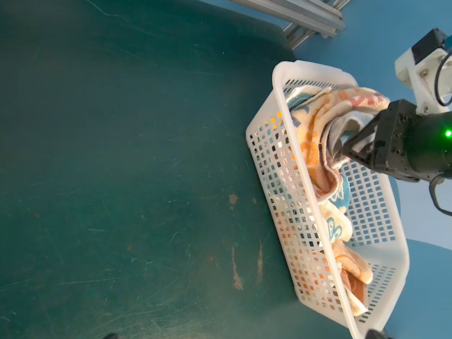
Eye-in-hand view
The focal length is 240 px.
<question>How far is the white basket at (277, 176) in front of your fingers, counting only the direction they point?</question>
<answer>Approximately 23.8 cm.</answer>
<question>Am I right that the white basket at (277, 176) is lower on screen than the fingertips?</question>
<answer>Nope.</answer>
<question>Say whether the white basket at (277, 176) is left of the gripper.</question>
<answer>nope</answer>
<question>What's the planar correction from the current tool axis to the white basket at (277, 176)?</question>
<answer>5.1 cm to the right, 3.5 cm down.</answer>
